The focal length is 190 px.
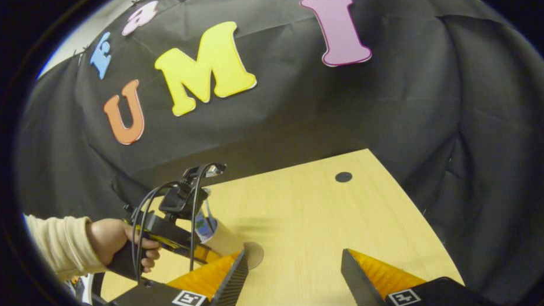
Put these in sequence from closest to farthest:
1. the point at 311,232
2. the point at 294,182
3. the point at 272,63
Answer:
the point at 311,232 < the point at 272,63 < the point at 294,182

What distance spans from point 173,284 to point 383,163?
79.6 centimetres

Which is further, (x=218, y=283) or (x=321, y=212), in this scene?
(x=321, y=212)

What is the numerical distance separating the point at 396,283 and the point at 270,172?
0.694m

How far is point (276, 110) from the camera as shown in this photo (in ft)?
2.056

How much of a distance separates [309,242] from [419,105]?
0.651 m

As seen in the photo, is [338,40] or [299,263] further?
[338,40]

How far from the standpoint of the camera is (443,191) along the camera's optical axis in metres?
0.647

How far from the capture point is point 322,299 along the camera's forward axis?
23.6 centimetres

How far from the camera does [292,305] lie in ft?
0.792

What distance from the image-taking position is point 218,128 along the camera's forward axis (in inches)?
27.24

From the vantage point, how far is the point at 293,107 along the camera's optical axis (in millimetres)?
616

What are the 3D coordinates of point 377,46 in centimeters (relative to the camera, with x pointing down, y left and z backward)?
(-41.8, -32.6, -46.0)

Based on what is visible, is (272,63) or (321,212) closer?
(321,212)

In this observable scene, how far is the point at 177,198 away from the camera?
300mm

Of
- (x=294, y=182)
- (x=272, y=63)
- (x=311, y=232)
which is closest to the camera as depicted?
(x=311, y=232)

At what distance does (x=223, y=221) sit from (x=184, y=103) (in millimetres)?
523

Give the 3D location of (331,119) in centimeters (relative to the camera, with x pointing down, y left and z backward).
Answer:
(-13.6, -20.3, -62.1)

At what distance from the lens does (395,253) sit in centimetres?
26.8

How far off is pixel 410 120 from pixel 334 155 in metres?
0.343

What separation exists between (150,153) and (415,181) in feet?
4.168

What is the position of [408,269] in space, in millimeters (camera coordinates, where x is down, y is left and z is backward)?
(245, -253, -221)

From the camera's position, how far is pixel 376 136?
63.0 centimetres
